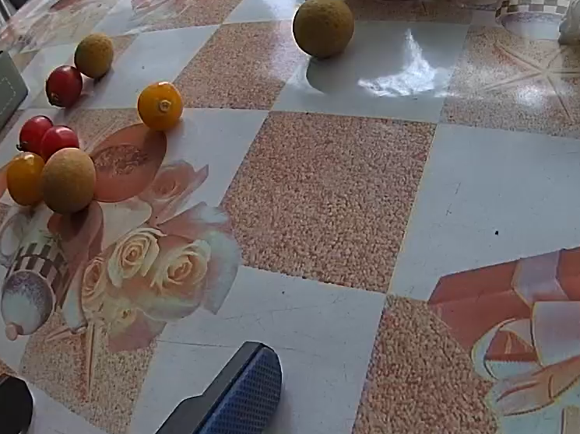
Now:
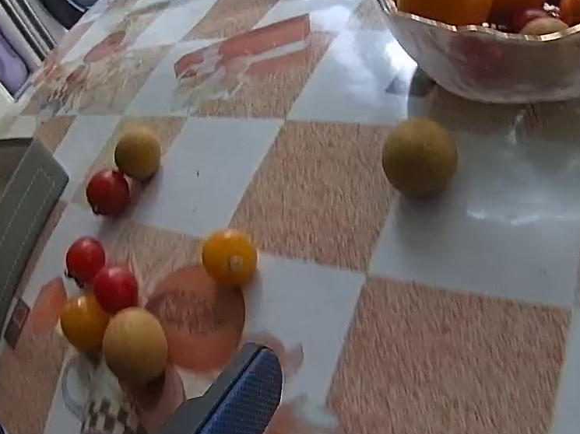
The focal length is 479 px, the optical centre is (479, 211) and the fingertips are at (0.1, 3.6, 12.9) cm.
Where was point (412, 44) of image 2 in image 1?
out of view
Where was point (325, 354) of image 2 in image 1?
[227, 169]
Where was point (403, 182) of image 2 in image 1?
[308, 41]
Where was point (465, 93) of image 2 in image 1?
out of view
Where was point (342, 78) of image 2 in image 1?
out of view
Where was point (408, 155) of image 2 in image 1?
[312, 15]
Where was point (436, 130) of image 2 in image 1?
[337, 1]
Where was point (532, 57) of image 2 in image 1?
out of view
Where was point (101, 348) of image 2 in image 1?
[38, 192]
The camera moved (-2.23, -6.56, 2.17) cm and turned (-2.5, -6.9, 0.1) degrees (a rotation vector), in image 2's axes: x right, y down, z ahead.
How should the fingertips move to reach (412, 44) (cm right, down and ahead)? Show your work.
Match in image 1: out of view, so can't triangulate
Estimated depth ≈ 16.0 cm
Right of the camera ≈ -2.4 cm
Down from the camera ≈ -5.9 cm
Offset = (right, down, depth) - fingertips = (-2.4, -5.9, 16.0) - (0.1, 3.6, 12.9) = (-2.5, -9.5, 3.1) cm
Between the fingers? no
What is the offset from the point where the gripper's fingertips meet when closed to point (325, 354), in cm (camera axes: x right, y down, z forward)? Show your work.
Match in image 1: (227, 169)
Lens distortion: noticeable, but triangulation still works here
Corrected for the turn = (227, 169) rotated by (2.5, 6.9, -0.1) degrees = (296, 151)
Disparity in y = 151 - 354 = -203 px
Pixels from centre = 151 - 211 = -60 px
Depth = (focal length × move down - pixels from centre × move ahead) / disparity = (479 × (-6.56) - (-60) × 2.17) / (-203) = (-3142.24 - (-130.2)) / (-203) = -3012.04 / (-203) = 14.8 cm
Right of the camera ≈ -5.1 cm
Down from the camera ≈ 4.7 cm
Offset = (right, down, depth) - fingertips = (-5.1, 4.7, 14.8) - (0.1, 3.6, 12.9) = (-5.2, 1.1, 1.9) cm
Between the fingers? no
